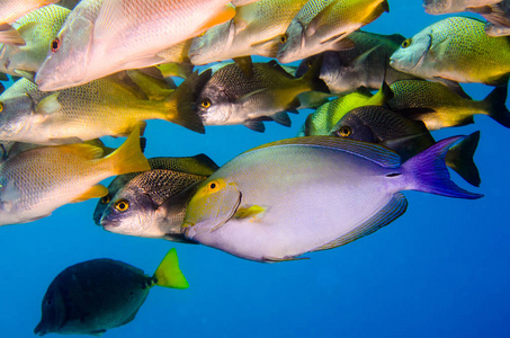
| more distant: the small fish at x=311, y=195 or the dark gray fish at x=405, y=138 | dark gray fish |
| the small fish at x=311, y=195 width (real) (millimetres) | 135 |
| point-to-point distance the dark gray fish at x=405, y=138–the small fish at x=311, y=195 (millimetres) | 253 |
